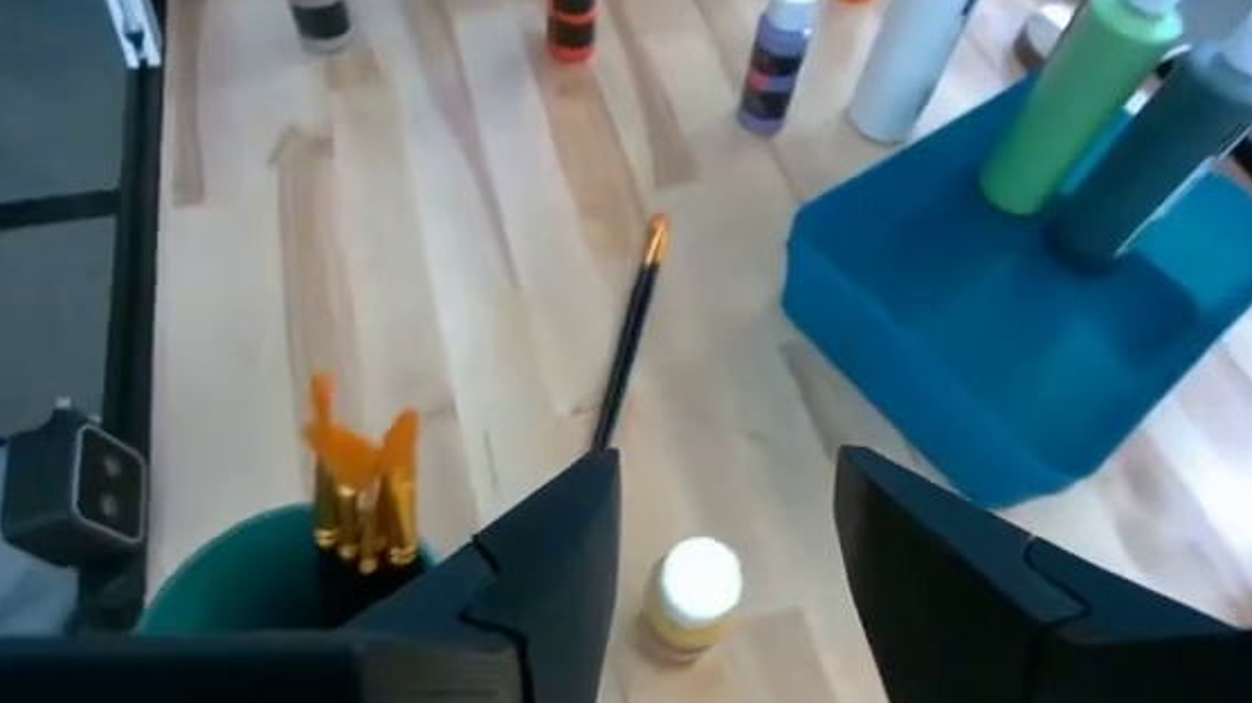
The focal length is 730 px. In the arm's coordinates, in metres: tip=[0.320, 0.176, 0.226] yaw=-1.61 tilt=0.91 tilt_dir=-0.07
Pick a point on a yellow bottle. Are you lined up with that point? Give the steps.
Yellow bottle: at (695, 587)
Going straight down, the gripper lands at: (676, 691)
Gap right in the picture ≈ 0.002 m
Gap up in the picture ≈ 0.020 m
Picture right, in the arm's axes = (cos(yaw), sin(yaw)) = (cos(-1.61), sin(-1.61)) = (-0.039, -0.999)
Picture up, in the arm's axes = (-sin(yaw), cos(yaw)) = (0.999, -0.039)
Move = gap right × picture right + gap up × picture up = 0.002 × (-0.039, -0.999) + 0.020 × (0.999, -0.039) = (0.020, -0.003) m
Target = tip + move = (0.320, 0.176) + (0.020, -0.003) = (0.340, 0.173) m
Length of the move = √(0.020² + (-0.003)²) = 0.02022 m
Lined up (within 0.02 m)? 0.02022 ≥ 0.02, so no
